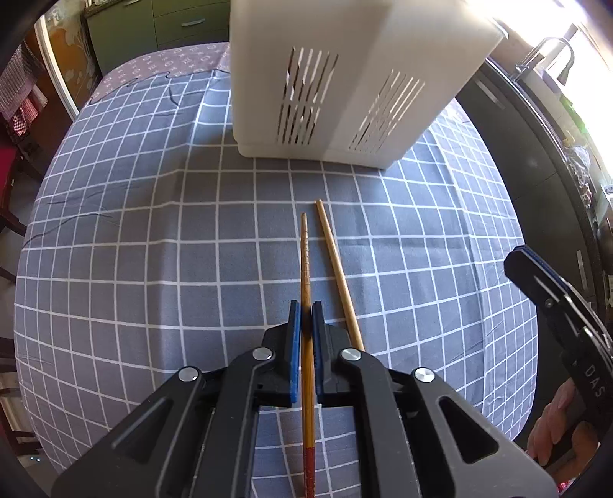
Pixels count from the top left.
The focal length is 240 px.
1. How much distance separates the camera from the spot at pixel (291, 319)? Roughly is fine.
10 centimeters
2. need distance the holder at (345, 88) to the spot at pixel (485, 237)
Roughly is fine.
21 centimeters
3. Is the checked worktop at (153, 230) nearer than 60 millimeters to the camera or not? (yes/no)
no
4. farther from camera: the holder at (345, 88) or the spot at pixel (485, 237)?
the spot at pixel (485, 237)
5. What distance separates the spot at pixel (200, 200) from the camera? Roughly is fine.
15 centimeters
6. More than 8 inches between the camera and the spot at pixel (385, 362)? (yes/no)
no
